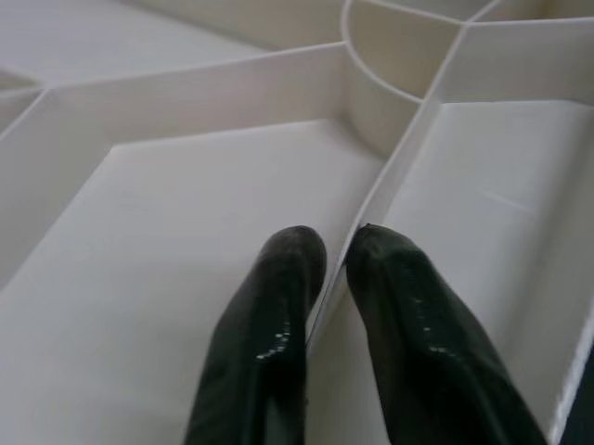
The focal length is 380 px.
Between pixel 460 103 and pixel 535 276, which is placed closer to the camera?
pixel 535 276

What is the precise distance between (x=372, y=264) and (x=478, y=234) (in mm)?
55

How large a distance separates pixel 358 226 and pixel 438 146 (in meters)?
0.05

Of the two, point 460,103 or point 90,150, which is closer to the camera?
point 460,103

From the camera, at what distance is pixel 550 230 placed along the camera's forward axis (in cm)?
11.4

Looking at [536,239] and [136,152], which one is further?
[136,152]

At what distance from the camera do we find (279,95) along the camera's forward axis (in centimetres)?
15.6

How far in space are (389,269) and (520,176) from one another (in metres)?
0.08

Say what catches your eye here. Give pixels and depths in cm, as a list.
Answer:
- thin rib [399,158]: 12.2 cm

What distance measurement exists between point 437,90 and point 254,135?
7.7 centimetres

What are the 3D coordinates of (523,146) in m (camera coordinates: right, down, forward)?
(0.078, -0.025, 0.130)

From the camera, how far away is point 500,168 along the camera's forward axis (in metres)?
0.13

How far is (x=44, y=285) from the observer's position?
149 mm

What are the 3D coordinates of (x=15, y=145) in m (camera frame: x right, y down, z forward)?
(-0.118, -0.031, 0.155)

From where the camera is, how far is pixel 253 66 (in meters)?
0.15

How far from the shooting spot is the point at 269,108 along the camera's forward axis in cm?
16.0

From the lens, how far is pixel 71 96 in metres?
0.17

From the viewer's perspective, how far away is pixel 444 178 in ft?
0.41
